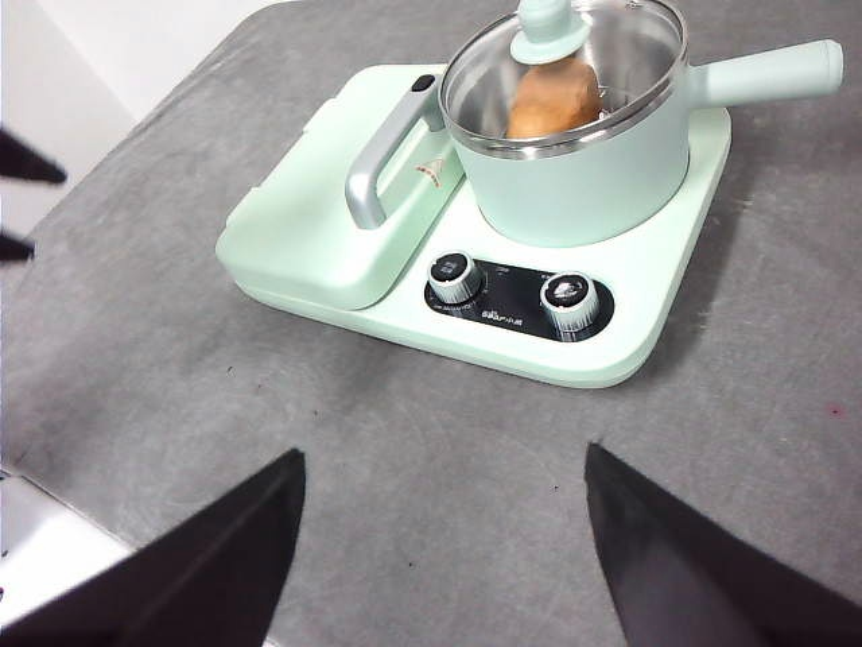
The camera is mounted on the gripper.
Viewed upside down, would the steamer seen at (579,177) look lower in the photo than the lid seen at (620,55)?
no
Is the steamer seen at (579,177) lost if only the left half of the frame is kept?
yes
Suppose two grippers wait at opposite side edges of the image. Which one, left or right, has the shorter reach to the lid seen at (620,55)?
right
